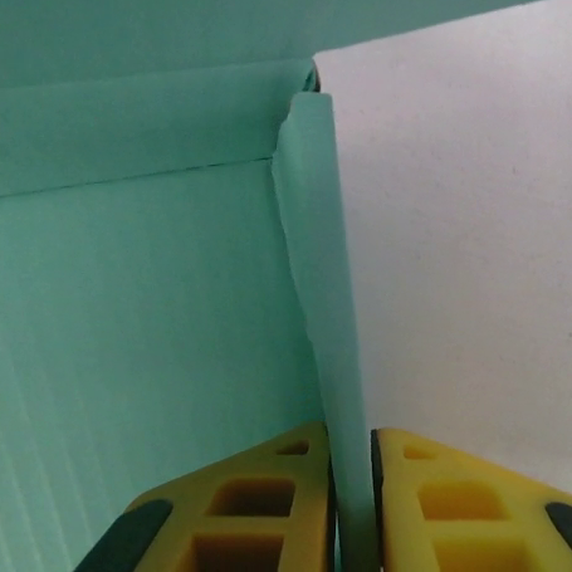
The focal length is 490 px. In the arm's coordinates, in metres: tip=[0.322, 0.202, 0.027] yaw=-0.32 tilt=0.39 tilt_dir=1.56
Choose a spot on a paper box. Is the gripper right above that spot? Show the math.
Paper box: at (152, 308)
Where the gripper would land: (363, 456)
Error right in the image ≈ -0.049 m
Error up in the image ≈ 0.026 m
Image right, in the arm's axes = (cos(yaw), sin(yaw)) = (cos(-0.32), sin(-0.32)) = (0.949, -0.315)
Image up, in the arm's axes = (-sin(yaw), cos(yaw)) = (0.315, 0.949)
Move = error right × image right + error up × image up = -0.049 × (0.949, -0.315) + 0.026 × (0.315, 0.949) = (-0.038, 0.040) m
New position = tip + move = (0.322, 0.202) + (-0.038, 0.040) = (0.284, 0.242) m
Distance to move = √((-0.038)² + 0.040²) = 0.055 m
Lined up (within 0.02 m)? 0.055 ≥ 0.02, so no
